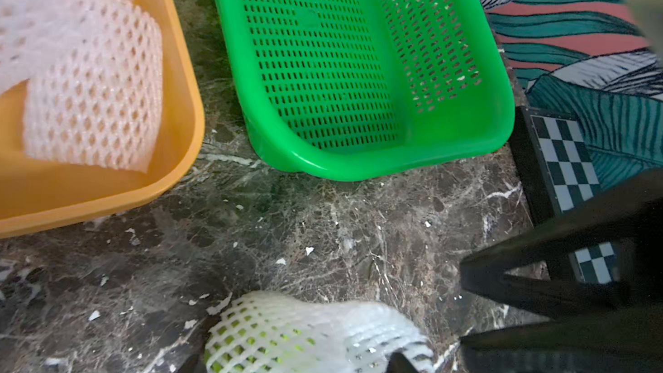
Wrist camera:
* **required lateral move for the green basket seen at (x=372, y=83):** right
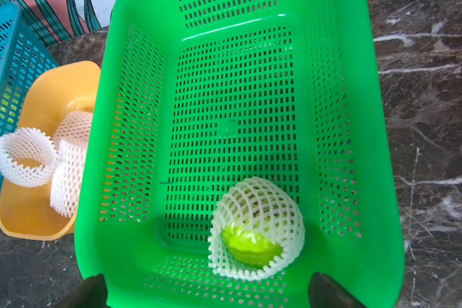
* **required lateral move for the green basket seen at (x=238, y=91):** right
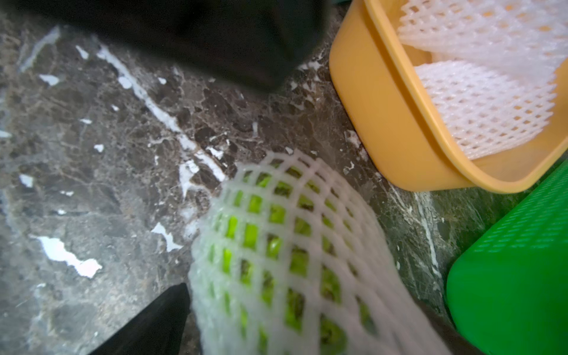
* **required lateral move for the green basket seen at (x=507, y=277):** right
